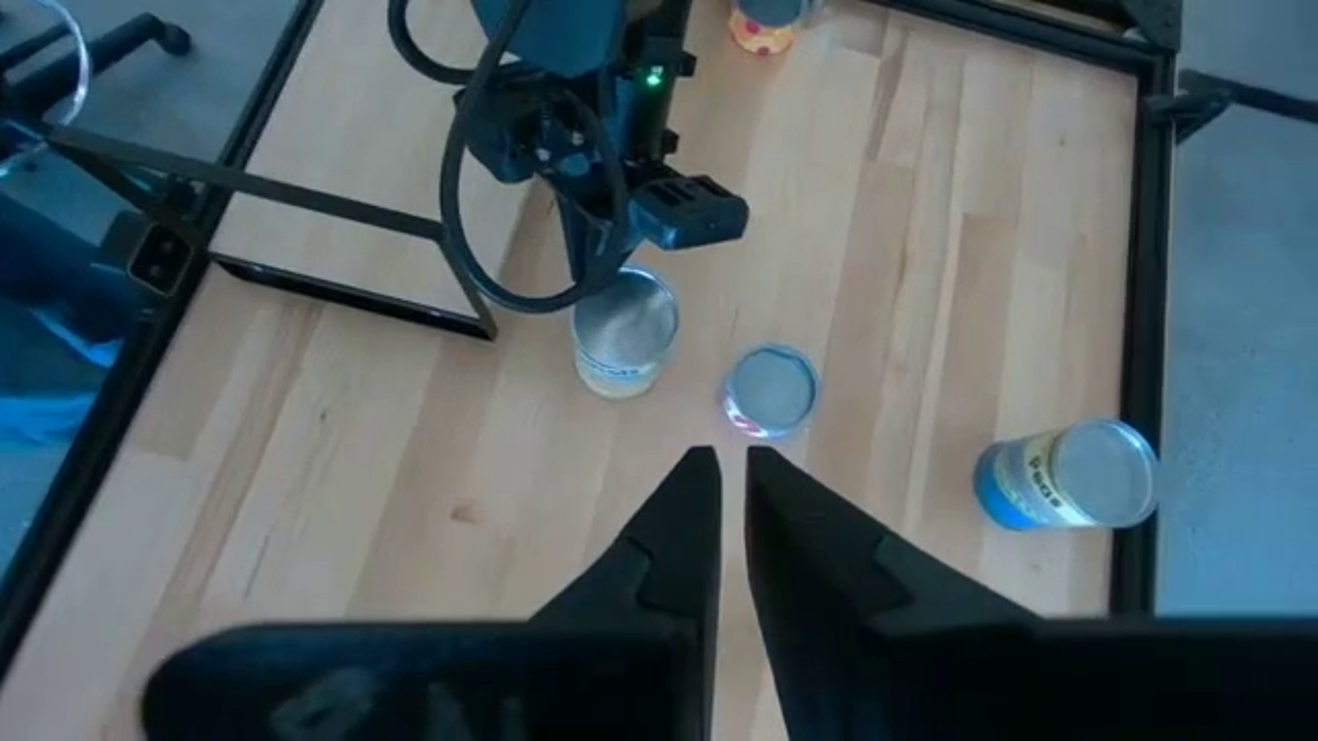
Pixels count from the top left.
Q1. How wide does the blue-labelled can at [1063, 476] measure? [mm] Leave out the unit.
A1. 61

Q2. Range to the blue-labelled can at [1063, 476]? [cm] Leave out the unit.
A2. 41.5

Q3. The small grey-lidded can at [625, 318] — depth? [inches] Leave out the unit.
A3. 16.4

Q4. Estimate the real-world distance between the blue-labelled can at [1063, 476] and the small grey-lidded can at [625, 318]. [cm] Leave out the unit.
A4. 29.1

